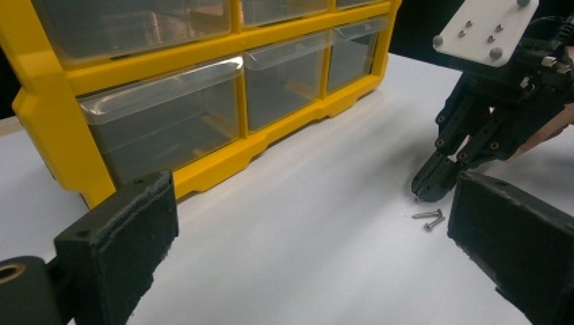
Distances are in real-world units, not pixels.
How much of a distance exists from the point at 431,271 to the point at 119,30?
25.1 centimetres

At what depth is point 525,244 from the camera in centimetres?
6.1

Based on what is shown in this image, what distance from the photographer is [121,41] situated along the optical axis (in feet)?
0.56

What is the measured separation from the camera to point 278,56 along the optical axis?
25.1cm

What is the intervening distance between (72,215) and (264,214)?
0.502 ft

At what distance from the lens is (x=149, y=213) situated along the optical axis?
0.246ft

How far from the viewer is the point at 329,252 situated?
0.702 feet

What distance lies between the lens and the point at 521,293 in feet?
0.20

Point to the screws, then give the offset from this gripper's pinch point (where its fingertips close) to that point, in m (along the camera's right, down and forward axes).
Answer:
(431, 214), offset (0.110, 0.035, 0.130)

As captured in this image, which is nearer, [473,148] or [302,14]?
[473,148]

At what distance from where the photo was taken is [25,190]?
25.3cm

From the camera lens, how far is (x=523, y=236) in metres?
0.06

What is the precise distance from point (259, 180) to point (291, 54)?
0.384 feet

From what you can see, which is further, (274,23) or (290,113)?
(290,113)

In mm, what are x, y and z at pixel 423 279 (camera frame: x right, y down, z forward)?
(92, 79, 199)

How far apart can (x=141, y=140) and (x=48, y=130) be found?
0.200ft

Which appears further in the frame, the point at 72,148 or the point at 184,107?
the point at 184,107

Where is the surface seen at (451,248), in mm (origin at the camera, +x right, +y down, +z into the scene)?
(123, 64, 219)
